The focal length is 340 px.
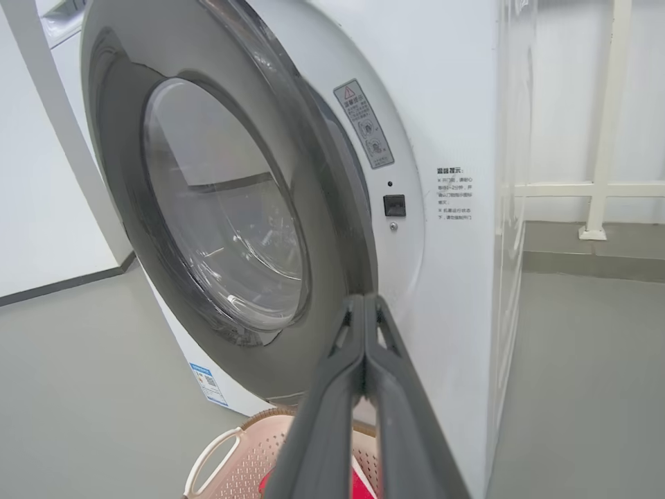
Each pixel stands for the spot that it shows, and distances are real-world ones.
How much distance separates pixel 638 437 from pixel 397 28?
0.677 metres

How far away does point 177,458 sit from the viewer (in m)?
0.644

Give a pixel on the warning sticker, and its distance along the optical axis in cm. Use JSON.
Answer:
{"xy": [364, 124], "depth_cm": 30.1}

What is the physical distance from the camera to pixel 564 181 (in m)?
0.953

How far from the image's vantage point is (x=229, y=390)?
0.670 metres

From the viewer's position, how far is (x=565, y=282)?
2.947 feet

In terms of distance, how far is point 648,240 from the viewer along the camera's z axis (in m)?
0.889

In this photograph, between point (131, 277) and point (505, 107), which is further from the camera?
point (131, 277)

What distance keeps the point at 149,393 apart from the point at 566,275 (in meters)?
1.137

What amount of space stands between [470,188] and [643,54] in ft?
3.088

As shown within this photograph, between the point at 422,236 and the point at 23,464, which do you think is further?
the point at 23,464

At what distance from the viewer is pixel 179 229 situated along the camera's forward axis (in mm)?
504

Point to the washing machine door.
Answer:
(222, 208)

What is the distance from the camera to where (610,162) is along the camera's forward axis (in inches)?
33.28

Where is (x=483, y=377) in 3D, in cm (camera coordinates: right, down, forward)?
(15.4, 13.0, 33.6)

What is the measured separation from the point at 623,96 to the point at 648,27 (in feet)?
0.530

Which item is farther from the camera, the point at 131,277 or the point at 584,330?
the point at 131,277

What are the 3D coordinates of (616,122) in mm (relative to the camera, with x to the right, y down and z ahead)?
(725, -325, 806)

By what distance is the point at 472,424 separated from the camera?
372 millimetres
